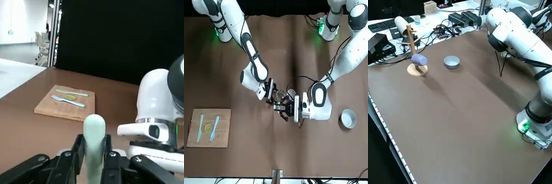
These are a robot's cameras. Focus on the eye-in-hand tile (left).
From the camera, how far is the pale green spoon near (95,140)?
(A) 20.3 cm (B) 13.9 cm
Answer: B
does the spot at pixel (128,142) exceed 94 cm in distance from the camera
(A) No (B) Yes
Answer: A
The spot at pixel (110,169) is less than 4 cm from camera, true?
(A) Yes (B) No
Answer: B
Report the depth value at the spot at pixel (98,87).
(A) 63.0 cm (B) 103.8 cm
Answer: B
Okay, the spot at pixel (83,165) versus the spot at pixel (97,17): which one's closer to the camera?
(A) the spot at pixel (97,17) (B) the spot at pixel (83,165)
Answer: B
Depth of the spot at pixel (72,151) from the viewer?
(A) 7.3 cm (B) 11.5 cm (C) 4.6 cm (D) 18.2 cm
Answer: B
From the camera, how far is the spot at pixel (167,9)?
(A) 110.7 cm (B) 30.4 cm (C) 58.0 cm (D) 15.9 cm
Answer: A
